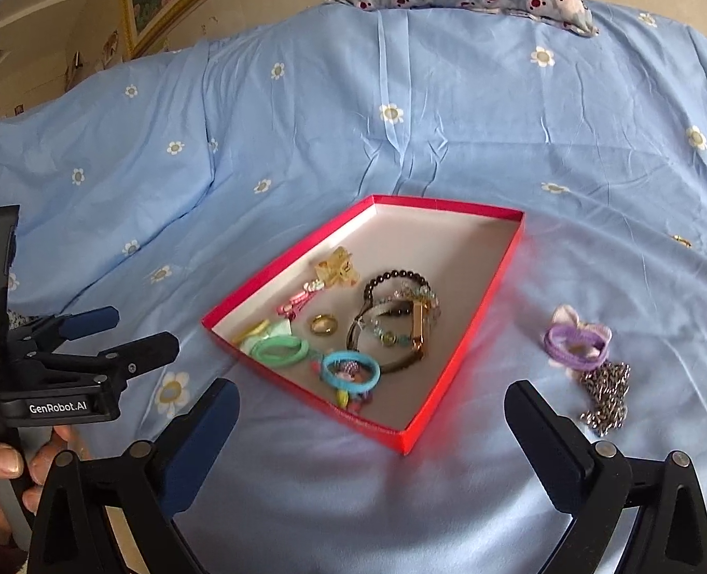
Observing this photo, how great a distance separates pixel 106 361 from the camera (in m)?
0.12

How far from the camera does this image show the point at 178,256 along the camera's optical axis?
1.725 feet

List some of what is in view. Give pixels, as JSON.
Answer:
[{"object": "silver chain", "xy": [604, 394]}, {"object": "shallow red box", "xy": [489, 287]}, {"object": "purple hair tie", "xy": [573, 342]}]

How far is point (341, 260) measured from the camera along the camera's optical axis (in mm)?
315

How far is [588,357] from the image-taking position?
0.17m

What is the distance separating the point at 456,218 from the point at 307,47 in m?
0.55

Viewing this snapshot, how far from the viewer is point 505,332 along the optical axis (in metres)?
0.22

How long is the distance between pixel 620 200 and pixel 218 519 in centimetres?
54.4

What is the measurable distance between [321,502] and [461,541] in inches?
2.96

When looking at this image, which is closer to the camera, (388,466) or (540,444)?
(540,444)

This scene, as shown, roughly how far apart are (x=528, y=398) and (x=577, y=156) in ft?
1.63

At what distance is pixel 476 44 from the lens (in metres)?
0.45

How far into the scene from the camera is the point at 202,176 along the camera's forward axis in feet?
2.54

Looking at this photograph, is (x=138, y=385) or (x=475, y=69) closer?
(x=138, y=385)

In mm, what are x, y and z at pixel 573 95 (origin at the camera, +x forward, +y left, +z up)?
(386, -383, 341)

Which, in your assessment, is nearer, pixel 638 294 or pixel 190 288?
pixel 638 294

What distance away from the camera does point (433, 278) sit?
294mm

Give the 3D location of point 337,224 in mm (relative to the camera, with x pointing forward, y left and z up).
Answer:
(390, 20, 77)
